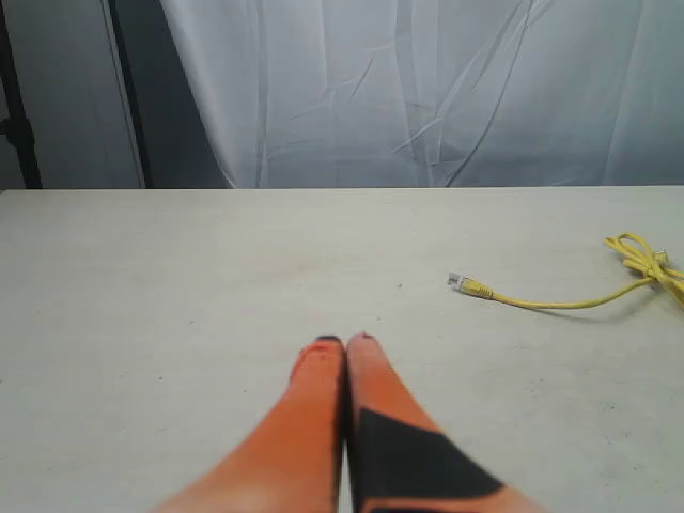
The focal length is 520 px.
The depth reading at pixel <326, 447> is 0.07 meters.
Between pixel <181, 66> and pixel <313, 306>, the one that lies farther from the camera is pixel <181, 66>.
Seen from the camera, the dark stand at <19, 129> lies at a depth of 0.72 meters.
